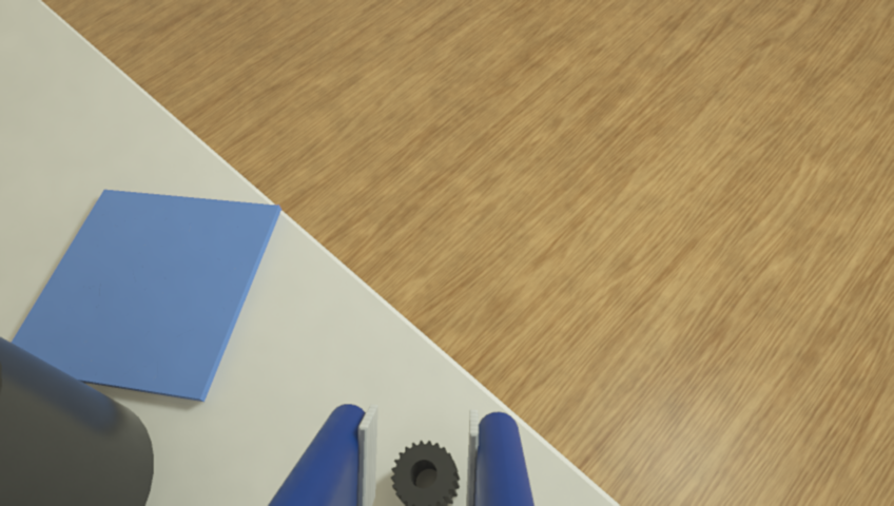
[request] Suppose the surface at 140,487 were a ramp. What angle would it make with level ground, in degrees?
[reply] 90°
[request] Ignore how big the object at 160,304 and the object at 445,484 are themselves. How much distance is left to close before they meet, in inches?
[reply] 3.6 inches
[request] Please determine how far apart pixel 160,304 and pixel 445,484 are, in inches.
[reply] 6.3 inches
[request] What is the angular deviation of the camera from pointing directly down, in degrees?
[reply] 33°
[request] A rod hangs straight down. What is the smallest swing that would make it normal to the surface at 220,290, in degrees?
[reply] 0°
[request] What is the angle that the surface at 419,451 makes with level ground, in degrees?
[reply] 0°
